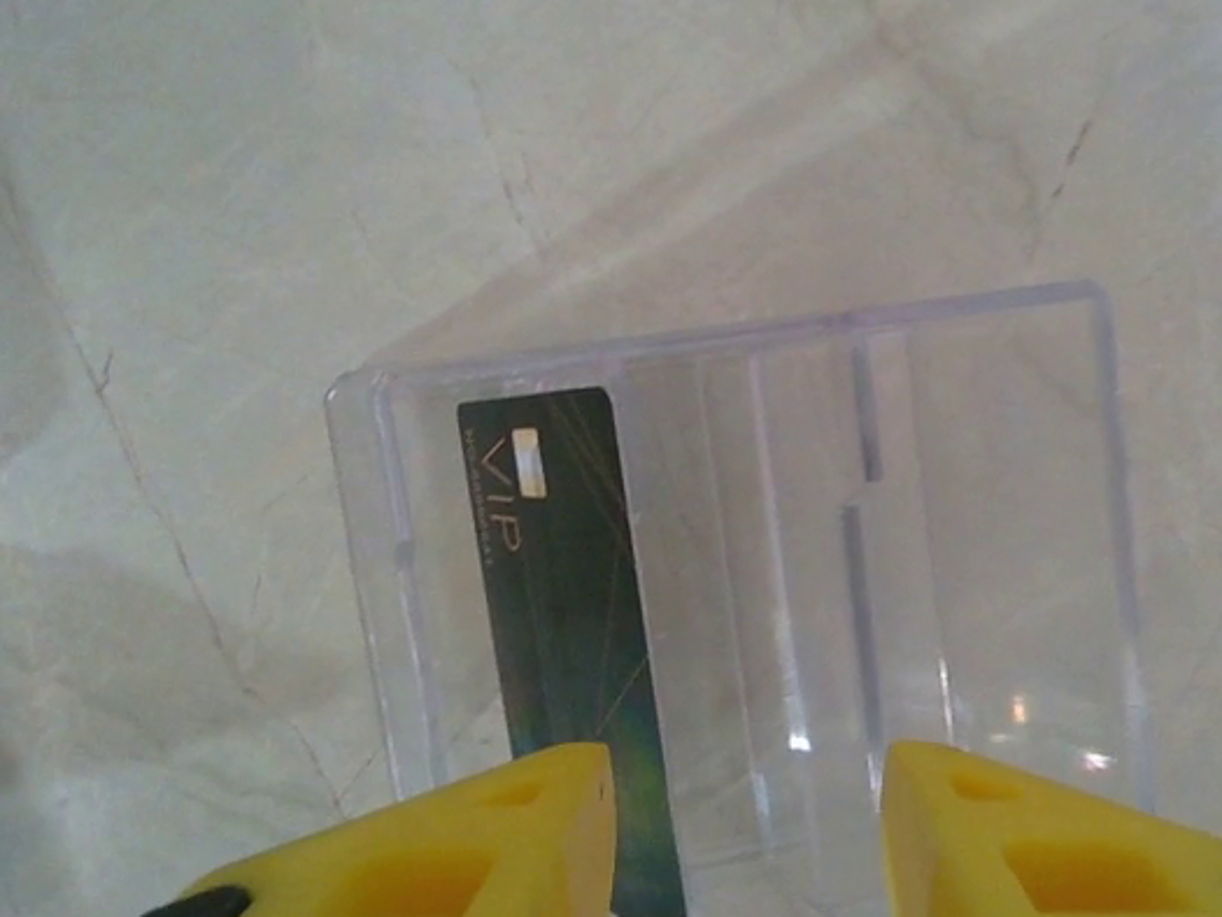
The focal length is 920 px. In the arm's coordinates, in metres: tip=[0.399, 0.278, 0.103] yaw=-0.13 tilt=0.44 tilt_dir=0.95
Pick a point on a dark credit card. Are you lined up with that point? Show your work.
Dark credit card: at (566, 631)
Spot straight below the gripper: (649, 597)
Offset right in the picture ~ -0.018 m
Offset up in the picture ~ 0.003 m
Picture right, in the arm's axes = (cos(yaw), sin(yaw)) = (cos(-0.13), sin(-0.13)) = (0.992, -0.130)
Picture up, in the arm's axes = (-sin(yaw), cos(yaw)) = (0.130, 0.992)
Move = offset right * picture right + offset up * picture up = -0.018 * (0.992, -0.130) + 0.003 * (0.130, 0.992) = (-0.017, 0.005) m
Target = tip + move = (0.399, 0.278) + (-0.017, 0.005) = (0.382, 0.283) m
Length of the move = sqrt((-0.017)**2 + 0.005**2) = 0.018 m
Lined up (within 0.02 m)? 0.018 < 0.02, so yes
